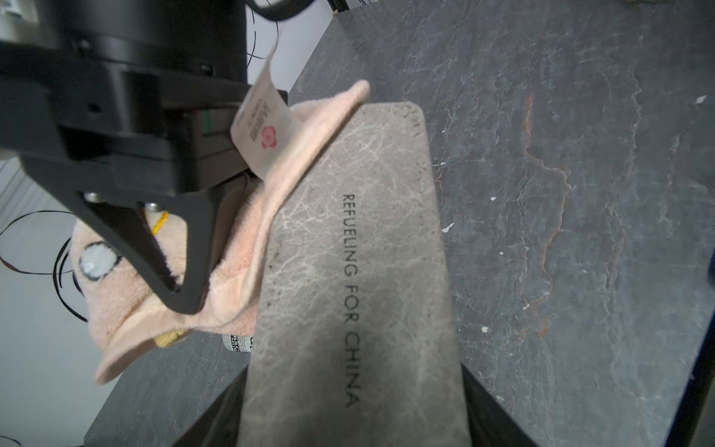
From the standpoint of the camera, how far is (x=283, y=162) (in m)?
0.110

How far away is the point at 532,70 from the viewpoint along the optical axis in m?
0.301

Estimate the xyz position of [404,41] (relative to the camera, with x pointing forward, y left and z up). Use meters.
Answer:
(0.455, -0.091, 0.316)

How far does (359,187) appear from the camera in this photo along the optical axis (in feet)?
0.364

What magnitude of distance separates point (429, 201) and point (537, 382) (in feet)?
0.648

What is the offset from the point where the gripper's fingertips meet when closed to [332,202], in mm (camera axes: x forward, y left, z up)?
(13, 10, 60)

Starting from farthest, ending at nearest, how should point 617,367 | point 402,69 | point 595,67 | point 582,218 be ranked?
point 402,69, point 595,67, point 582,218, point 617,367

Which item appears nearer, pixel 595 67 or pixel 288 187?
pixel 288 187

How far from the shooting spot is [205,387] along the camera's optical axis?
1.317 ft

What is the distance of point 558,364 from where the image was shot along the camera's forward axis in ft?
0.651

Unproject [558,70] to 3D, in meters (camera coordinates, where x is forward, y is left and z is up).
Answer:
(0.284, -0.232, 0.166)

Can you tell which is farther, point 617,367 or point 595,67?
point 595,67

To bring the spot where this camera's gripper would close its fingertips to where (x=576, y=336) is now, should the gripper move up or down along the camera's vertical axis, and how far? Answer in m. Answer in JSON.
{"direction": "down", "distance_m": 0.032}

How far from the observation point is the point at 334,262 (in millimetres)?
95

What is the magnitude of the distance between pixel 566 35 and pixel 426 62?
0.177 meters

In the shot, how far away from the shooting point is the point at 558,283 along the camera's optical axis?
0.711 ft

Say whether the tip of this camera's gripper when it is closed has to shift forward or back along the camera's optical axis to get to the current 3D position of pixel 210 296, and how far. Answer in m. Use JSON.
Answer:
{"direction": "forward", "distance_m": 0.020}

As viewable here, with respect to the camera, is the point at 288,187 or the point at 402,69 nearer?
the point at 288,187

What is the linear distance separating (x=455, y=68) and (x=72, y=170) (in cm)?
42.4

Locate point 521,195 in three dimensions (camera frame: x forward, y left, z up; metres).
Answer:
(0.257, -0.172, 0.029)

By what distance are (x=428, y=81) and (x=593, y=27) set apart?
18.7 cm

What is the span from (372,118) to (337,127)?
0.75 inches

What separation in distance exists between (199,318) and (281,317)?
6.6 centimetres

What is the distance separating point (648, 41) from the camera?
248 mm

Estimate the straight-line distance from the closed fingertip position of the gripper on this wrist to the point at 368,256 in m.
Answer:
0.040

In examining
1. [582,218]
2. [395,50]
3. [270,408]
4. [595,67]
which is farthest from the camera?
[395,50]

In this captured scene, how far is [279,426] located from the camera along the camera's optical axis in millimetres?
71
